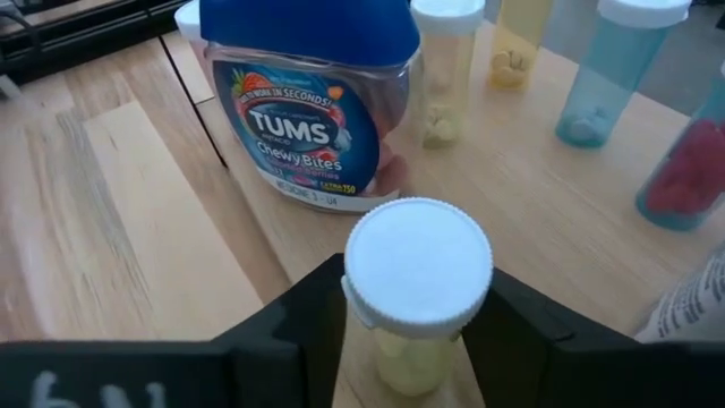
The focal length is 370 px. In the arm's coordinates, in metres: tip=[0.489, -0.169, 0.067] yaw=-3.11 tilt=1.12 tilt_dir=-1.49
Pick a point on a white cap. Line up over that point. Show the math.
White cap: at (417, 266)
Going straight down, the gripper lands at: (411, 358)
Gap right in the image ~ 0.002 m
Gap up in the image ~ -0.021 m (measured in the arm's xy plane; from this camera angle, the point appears above the landing spot)
Image right, in the arm's axes = (cos(yaw), sin(yaw)) = (cos(-3.11), sin(-3.11)) = (-1.000, -0.032)
Image up, in the arm's axes = (-sin(yaw), cos(yaw)) = (0.032, -1.000)
Move = gap right * image right + gap up * image up = 0.002 * (-1.000, -0.032) + (-0.021) * (0.032, -1.000) = (-0.003, 0.021) m
Target = tip + move = (0.489, -0.169) + (-0.003, 0.021) = (0.486, -0.148) m
Distance to move = sqrt((-0.003)**2 + 0.021**2) = 0.021 m
Already lined up (within 0.02 m)? 0.021 >= 0.02, so no
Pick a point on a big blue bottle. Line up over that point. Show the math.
Big blue bottle: at (312, 102)
Going straight down, the gripper lands at: (411, 358)
Gap right in the image ~ -0.023 m
Gap up in the image ~ 0.036 m
Image right, in the arm's axes = (cos(yaw), sin(yaw)) = (cos(-3.11), sin(-3.11)) = (-1.000, -0.032)
Image up, in the arm's axes = (-sin(yaw), cos(yaw)) = (0.032, -1.000)
Move = gap right * image right + gap up * image up = -0.023 * (-1.000, -0.032) + 0.036 * (0.032, -1.000) = (0.024, -0.035) m
Target = tip + move = (0.489, -0.169) + (0.024, -0.035) = (0.513, -0.204) m
Distance to move = sqrt(0.024**2 + (-0.035)**2) = 0.042 m
Already lined up (within 0.02 m)? 0.042 >= 0.02, so no
